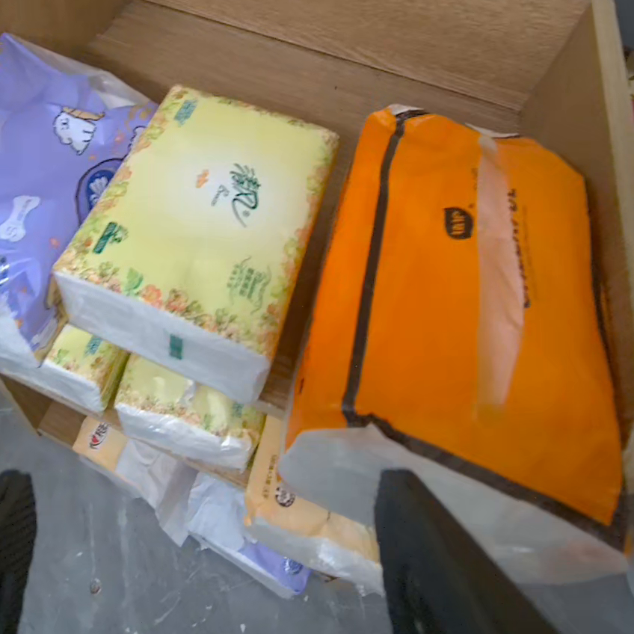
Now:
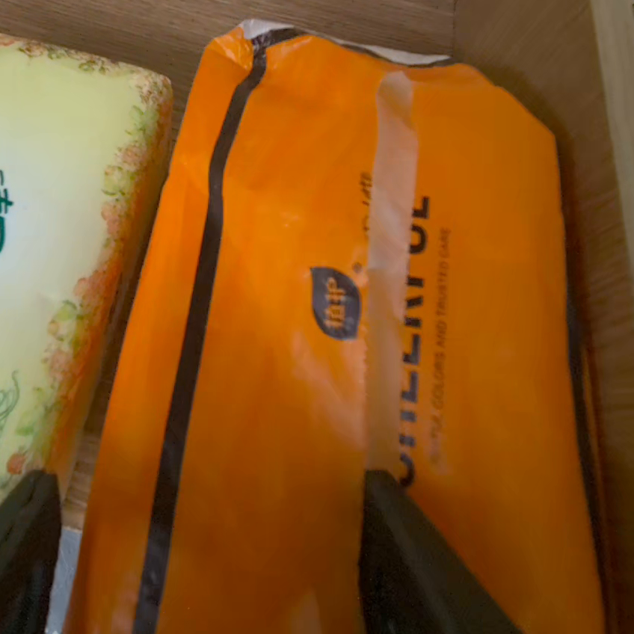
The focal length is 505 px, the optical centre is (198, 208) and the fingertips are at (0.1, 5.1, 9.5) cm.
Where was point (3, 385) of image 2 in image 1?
[263, 270]
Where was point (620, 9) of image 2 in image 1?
[623, 120]
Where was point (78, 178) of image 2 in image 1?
[293, 179]
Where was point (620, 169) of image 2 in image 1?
[621, 196]
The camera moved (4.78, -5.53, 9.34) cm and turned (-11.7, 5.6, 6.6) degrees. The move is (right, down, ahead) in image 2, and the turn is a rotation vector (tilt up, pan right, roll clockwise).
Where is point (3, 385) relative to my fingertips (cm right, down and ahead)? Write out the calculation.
In image 1: (263, 270)
Lens distortion: small
With the camera's turn undone = (263, 270) rotated by (11.7, -5.6, -6.6) degrees = (214, 162)
Shift in y = 162 - 385 = -223 px
Pixels from centre = 162 - 208 = -46 px
Depth = (focal length * move down - pixels from centre * move ahead) / shift = (505 * (-5.53) - (-46) * 9.34) / (-223) = (-2792.65 - (-429.64)) / (-223) = -2363.01 / (-223) = 10.6 cm
Right of the camera ~ -4.1 cm
Down from the camera ~ 3.5 cm
Offset = (right, down, depth) - fingertips = (-4.1, 3.5, 10.6) - (0.1, 5.1, 9.5) = (-4.2, -1.6, 1.1) cm
Would the fingertips close on that exact spot? no
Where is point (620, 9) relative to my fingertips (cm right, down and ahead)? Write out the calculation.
In image 1: (623, 120)
Lens distortion: small
With the camera's turn undone = (623, 120) rotated by (11.7, -5.6, -6.6) degrees = (551, -27)
Shift in x = 551 - 620 = -69 px
Pixels from centre = 551 - 198 = 353 px
Depth = (focal length * move right - pixels from centre * move ahead) / shift = (505 * 4.78 - 353 * 9.34) / (-69) = (2413.9 - 3297.02) / (-69) = -883.12 / (-69) = 12.8 cm
Right of the camera ~ 10.7 cm
Down from the camera ~ -4.8 cm
Offset = (right, down, depth) - fingertips = (10.7, -4.8, 12.8) - (0.1, 5.1, 9.5) = (10.6, -9.9, 3.3) cm
Would the fingertips close on that exact spot? no
